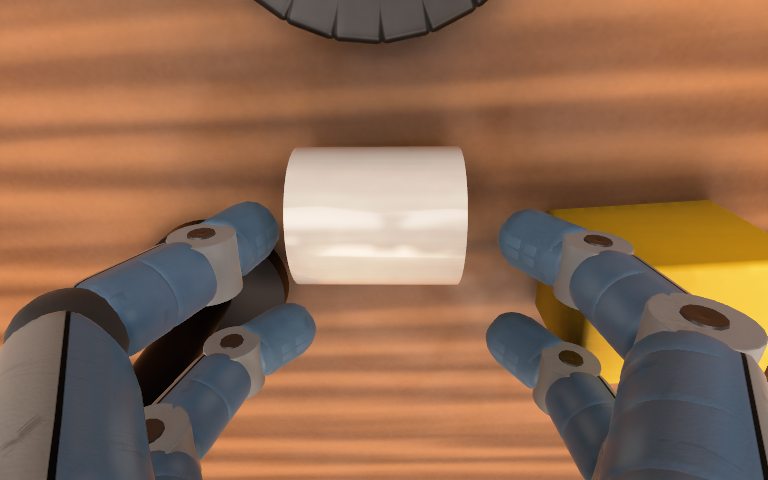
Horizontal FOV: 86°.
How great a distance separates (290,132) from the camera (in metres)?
0.14

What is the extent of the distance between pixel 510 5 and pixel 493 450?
20.8 centimetres

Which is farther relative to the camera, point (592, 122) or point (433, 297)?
point (433, 297)

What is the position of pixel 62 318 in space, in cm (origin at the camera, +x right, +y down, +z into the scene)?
(-5.3, 1.3, 6.8)

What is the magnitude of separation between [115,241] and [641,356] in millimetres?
180

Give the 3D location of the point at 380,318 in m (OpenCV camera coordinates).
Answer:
(-0.002, 0.034, 0.181)

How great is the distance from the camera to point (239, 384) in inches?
4.47

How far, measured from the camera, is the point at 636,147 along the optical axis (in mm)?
144

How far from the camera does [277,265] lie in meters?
0.16

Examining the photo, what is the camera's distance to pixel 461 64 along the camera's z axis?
0.13 meters

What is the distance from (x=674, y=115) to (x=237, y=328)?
159mm

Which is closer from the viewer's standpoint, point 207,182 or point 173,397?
point 173,397

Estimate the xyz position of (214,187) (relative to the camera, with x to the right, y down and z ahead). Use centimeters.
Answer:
(-6.3, -2.0, 15.4)

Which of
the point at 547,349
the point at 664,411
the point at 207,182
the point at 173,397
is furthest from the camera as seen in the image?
the point at 207,182

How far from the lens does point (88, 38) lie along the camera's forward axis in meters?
0.13

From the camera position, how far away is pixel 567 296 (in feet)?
0.35

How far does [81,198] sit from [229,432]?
0.14m

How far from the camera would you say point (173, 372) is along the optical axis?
0.400 feet

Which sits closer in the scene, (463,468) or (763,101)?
(763,101)

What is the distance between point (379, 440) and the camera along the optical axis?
21.9cm

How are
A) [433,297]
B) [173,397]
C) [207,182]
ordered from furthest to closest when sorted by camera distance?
[433,297] → [207,182] → [173,397]

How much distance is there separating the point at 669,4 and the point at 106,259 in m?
0.22

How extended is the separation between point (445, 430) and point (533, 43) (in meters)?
0.18
